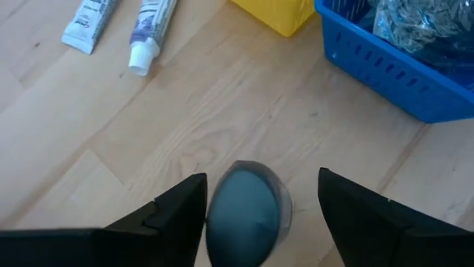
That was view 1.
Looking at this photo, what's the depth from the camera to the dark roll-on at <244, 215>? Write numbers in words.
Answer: Eighty millimetres.
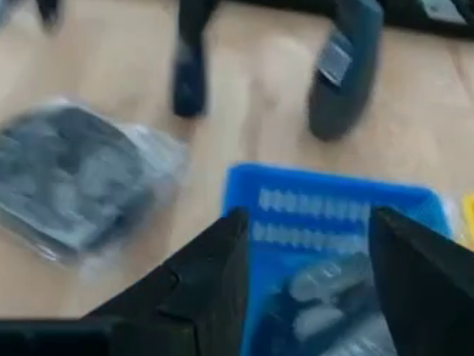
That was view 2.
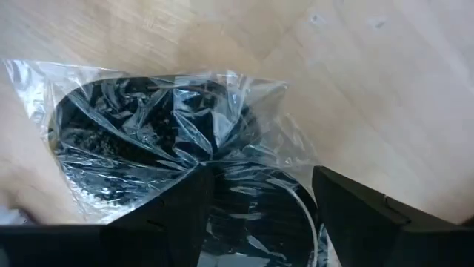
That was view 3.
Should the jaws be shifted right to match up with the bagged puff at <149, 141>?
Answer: No.
